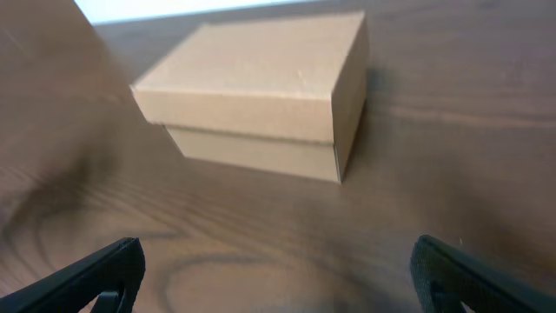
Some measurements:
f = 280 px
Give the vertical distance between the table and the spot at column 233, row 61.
Its height is 10.3 cm.
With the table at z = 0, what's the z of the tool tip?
I'd estimate 12.9 cm.
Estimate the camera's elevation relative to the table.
The camera is at 21.9 cm.
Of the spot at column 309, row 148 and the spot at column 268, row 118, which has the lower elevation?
The spot at column 309, row 148 is lower.
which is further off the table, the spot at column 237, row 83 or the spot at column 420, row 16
The spot at column 237, row 83 is higher.
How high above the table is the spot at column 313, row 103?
Its height is 9.8 cm.
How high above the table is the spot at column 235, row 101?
Its height is 9.6 cm.
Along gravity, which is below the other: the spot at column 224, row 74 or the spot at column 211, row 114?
It's the spot at column 211, row 114.
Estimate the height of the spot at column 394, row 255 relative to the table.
It's 0.0 cm up.
